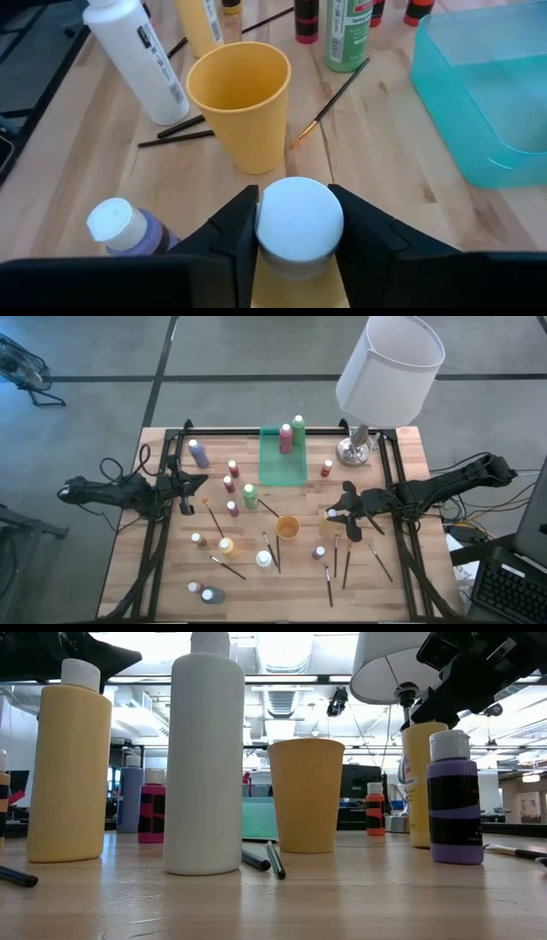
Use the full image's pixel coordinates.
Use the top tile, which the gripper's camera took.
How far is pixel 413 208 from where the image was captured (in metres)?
0.245

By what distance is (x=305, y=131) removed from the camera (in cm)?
30.4

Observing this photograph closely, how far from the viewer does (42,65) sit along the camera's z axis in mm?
1961

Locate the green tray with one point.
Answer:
[483,102]

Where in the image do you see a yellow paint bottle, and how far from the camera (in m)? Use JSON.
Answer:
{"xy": [298, 224], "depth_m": 0.083}

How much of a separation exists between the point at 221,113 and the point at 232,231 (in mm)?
136

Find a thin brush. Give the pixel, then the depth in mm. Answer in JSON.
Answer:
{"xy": [332, 102], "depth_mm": 325}

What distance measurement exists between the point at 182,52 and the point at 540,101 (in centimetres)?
45.3

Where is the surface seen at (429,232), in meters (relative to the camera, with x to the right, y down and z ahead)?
(0.133, 0.068, 0.231)

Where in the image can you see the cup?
(242, 102)

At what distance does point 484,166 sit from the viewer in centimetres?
22.5

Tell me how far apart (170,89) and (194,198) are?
4.82 inches

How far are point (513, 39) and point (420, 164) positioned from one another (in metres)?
0.201

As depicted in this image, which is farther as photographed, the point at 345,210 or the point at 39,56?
the point at 39,56

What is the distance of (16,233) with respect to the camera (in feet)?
0.890

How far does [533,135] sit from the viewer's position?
27.2cm

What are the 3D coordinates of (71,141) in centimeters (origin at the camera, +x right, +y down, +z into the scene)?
(-24.5, -1.1, 33.7)

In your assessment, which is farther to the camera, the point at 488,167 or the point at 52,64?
the point at 52,64

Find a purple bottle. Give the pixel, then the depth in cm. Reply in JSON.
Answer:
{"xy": [128, 232], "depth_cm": 16.1}

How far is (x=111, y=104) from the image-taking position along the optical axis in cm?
36.8

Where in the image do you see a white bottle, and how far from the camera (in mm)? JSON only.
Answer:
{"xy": [140, 52], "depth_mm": 257}

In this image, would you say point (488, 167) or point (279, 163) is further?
point (279, 163)

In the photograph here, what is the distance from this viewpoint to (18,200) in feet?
0.965
